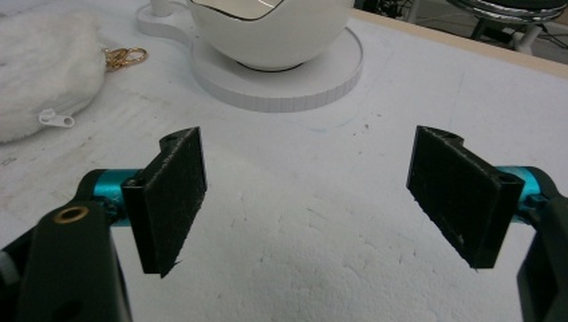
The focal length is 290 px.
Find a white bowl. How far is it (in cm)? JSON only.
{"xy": [271, 34], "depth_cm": 20.2}
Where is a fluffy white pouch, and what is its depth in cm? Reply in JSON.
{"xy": [52, 55], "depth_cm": 22.7}
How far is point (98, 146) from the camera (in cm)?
21.0
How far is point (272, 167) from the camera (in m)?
0.201
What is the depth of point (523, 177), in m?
0.081
